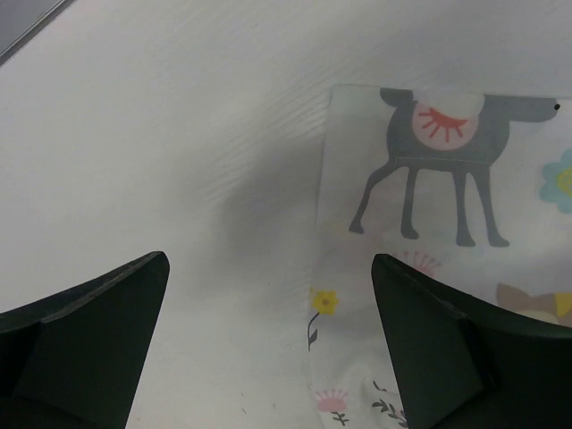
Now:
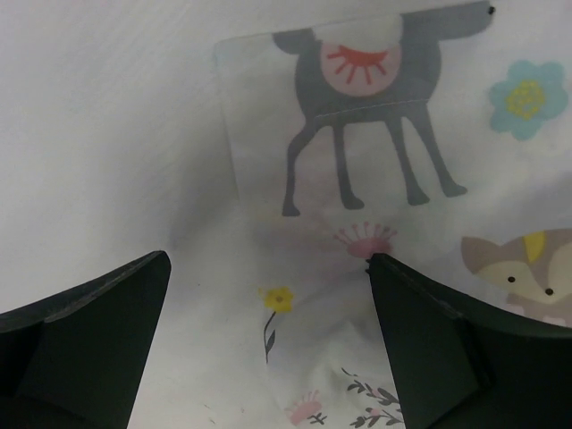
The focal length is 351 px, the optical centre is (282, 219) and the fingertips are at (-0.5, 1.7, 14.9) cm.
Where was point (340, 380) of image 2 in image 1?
[367, 393]
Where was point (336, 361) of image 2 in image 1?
[370, 372]
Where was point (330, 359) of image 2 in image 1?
[364, 367]
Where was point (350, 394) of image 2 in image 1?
[374, 411]
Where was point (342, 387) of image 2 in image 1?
[368, 401]
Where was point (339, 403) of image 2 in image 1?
[362, 414]
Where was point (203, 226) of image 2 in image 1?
[282, 227]
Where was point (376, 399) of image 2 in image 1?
[397, 420]
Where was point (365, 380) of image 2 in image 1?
[391, 399]
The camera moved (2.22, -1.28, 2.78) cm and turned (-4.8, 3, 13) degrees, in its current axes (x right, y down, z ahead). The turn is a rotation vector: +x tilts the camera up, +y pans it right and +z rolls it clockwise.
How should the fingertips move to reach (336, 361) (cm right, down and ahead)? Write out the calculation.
Match in image 1: (370, 372)
Lens distortion: small
With the camera's turn undone = (370, 372) rotated by (4.8, -3, -13) degrees = (376, 316)
Parallax in y = 316 − 361 = -45 px
Pixels from centre = 316 − 219 = 97 px
Depth = (focal length × move down − pixels from centre × move ahead) ÷ parallax = (351 × (-1.28) − 97 × 2.78) ÷ (-45) = (-449.28 − 269.66) ÷ (-45) = -718.94 ÷ (-45) = 16.0 cm
Right of the camera = (x − centre x) × depth ÷ focal length = (336 − 282) × 16.0 ÷ 351 = 2.5 cm
Down from the camera = (y − centre y) × depth ÷ focal length = (361 − 219) × 16.0 ÷ 351 = 6.5 cm
From the fingertips = (right, down, depth) − fingertips = (2.5, 6.5, 16.0) − (-0.5, 1.7, 14.9) = (3.0, 4.8, 1.1) cm
Would the fingertips close on that exact spot? no
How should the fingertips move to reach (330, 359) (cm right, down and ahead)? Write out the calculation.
Match in image 1: (364, 367)
Lens distortion: small
With the camera's turn undone = (364, 367) rotated by (4.8, -3, -13) degrees = (369, 313)
Parallax in y = 313 − 359 = -46 px
Pixels from centre = 313 − 219 = 94 px
Depth = (focal length × move down − pixels from centre × move ahead) ÷ parallax = (351 × (-1.28) − 94 × 2.78) ÷ (-46) = (-449.28 − 261.32) ÷ (-46) = -710.6 ÷ (-46) = 15.4 cm
Right of the camera = (x − centre x) × depth ÷ focal length = (330 − 282) × 15.4 ÷ 351 = 2.1 cm
Down from the camera = (y − centre y) × depth ÷ focal length = (359 − 219) × 15.4 ÷ 351 = 6.1 cm
From the fingertips = (right, down, depth) − fingertips = (2.1, 6.1, 15.4) − (-0.5, 1.7, 14.9) = (2.6, 4.4, 0.5) cm
Would the fingertips close on that exact spot? no
